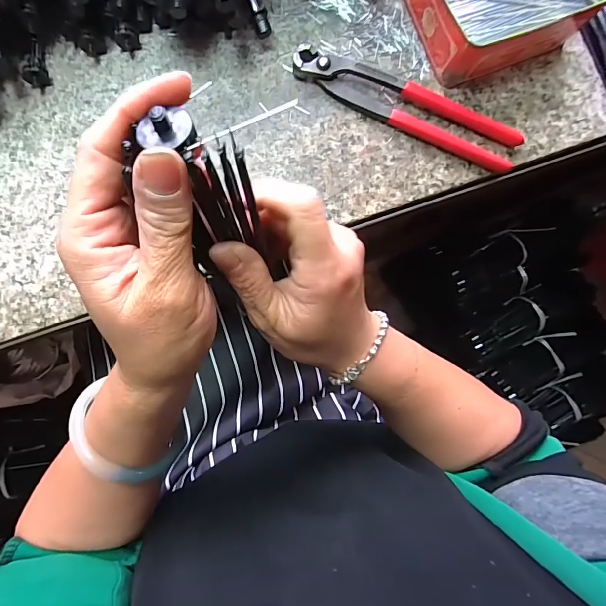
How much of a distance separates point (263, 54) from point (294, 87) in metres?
0.040

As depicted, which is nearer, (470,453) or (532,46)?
(470,453)

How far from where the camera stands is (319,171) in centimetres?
32.0

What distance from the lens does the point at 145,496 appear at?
241 mm

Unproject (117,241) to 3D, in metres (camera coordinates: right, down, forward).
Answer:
(-0.072, -0.024, 0.135)

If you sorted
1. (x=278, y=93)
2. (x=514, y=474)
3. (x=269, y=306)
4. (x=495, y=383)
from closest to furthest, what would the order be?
(x=269, y=306)
(x=514, y=474)
(x=278, y=93)
(x=495, y=383)

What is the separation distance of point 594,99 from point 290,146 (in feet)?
0.847

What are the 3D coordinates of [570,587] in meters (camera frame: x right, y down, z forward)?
(0.126, 0.137, 0.206)

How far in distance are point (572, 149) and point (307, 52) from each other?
0.769 ft

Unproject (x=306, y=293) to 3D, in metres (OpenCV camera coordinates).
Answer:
(0.000, -0.005, 0.178)

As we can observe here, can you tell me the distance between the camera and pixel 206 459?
370 millimetres

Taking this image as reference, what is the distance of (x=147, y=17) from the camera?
0.298m

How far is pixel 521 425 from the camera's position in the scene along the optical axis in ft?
0.979

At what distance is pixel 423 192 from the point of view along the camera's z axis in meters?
0.329

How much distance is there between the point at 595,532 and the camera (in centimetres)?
23.4

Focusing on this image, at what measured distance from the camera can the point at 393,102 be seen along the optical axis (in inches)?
12.89

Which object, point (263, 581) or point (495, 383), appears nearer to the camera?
point (263, 581)

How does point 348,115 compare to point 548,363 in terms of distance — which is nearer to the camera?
point 348,115

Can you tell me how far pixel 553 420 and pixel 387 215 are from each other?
87.5 cm

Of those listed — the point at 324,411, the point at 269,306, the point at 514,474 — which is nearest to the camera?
the point at 269,306

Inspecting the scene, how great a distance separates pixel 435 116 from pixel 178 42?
0.230 meters

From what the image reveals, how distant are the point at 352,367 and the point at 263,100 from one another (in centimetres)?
23.8

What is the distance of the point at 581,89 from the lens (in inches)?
13.60
